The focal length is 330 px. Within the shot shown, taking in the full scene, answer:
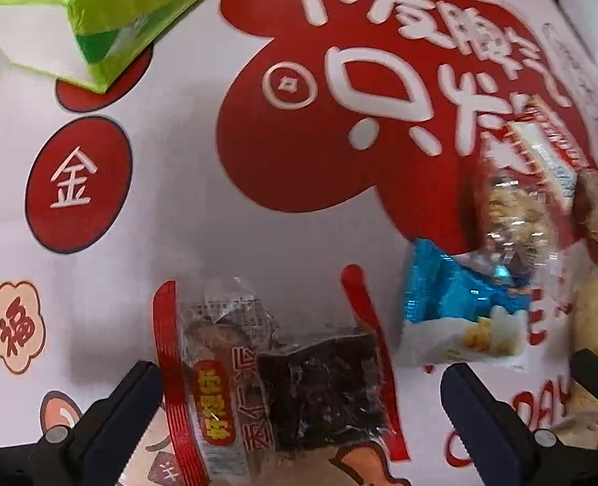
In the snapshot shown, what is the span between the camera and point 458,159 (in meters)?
0.16

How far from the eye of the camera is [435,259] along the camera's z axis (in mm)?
126

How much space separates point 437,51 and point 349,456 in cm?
23.3

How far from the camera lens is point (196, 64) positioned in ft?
0.46

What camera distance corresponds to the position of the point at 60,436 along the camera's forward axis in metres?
0.06

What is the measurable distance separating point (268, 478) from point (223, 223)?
102 millimetres

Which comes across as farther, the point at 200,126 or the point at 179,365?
the point at 200,126

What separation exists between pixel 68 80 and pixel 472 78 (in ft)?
0.77

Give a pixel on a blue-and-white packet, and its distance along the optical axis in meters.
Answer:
(456, 315), 0.117 meters

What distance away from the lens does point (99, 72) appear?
0.11m

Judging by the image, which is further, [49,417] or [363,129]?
[363,129]

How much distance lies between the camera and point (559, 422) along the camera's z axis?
13.8 cm

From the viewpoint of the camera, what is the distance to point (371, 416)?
0.10 meters

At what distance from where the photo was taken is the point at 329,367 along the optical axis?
9.8 cm

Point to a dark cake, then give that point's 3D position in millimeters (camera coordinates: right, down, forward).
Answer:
(278, 381), at (-6, 43, 98)

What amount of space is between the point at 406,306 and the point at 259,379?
6.3 centimetres

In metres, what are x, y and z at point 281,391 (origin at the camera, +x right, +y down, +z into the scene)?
(-0.006, 0.047, 0.097)

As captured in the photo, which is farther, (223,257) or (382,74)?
(382,74)

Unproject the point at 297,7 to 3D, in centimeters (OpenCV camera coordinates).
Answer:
(-0.1, -14.2, 16.2)
